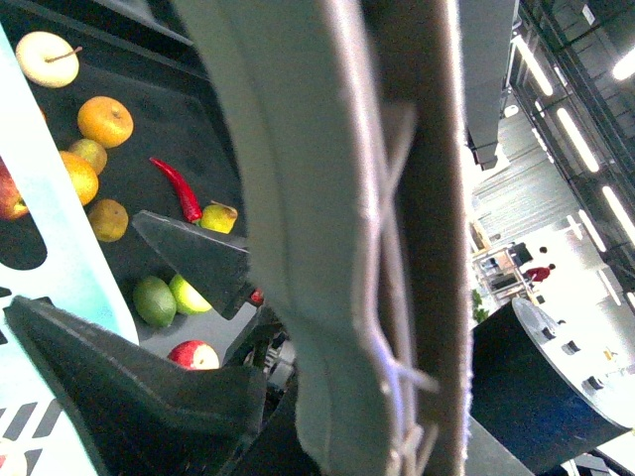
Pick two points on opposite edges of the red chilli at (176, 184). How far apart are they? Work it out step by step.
Physical size ≈ 12.3 cm
Endpoints: (162, 161), (198, 219)
Apparent size = √((198 − 162)² + (219 − 161)²) = 68 px
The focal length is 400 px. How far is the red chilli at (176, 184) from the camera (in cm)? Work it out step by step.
Depth = focal length × physical size / apparent size = 400 × 12.3 / 68 = 72.4 cm
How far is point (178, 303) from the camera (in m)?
0.582
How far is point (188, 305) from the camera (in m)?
0.583
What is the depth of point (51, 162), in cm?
19.0
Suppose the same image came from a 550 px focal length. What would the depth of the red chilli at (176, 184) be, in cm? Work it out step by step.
Depth = focal length × physical size / apparent size = 550 × 12.3 / 68 = 99.5 cm
